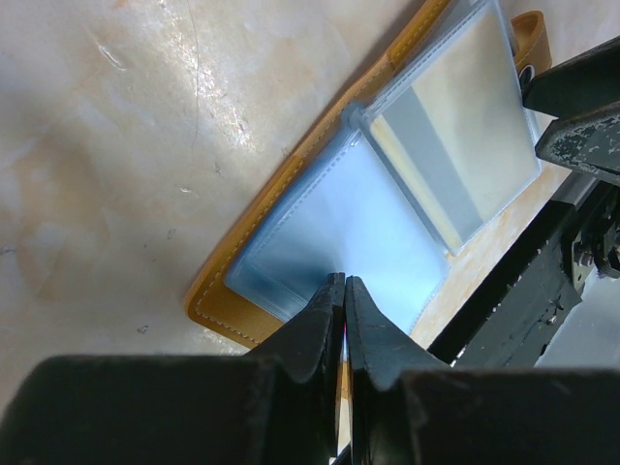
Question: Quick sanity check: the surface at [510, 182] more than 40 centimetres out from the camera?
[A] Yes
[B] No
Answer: [B]

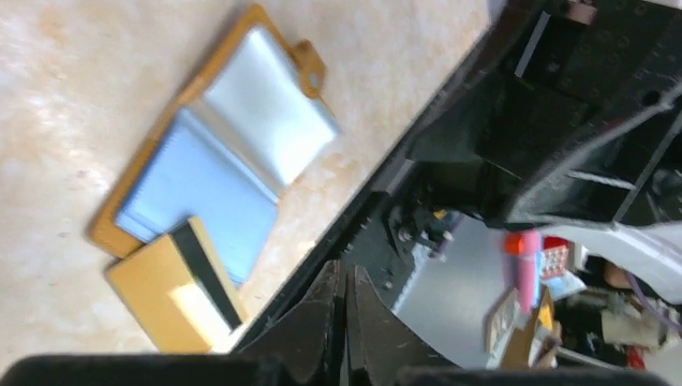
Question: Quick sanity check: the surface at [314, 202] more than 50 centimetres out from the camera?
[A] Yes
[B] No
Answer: [B]

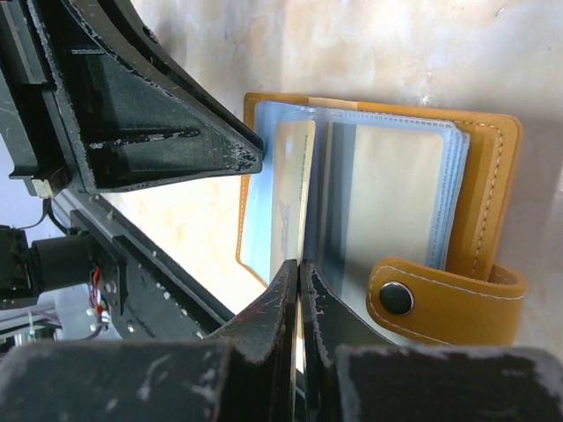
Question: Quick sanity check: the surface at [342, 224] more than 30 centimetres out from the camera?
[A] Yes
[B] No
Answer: [B]

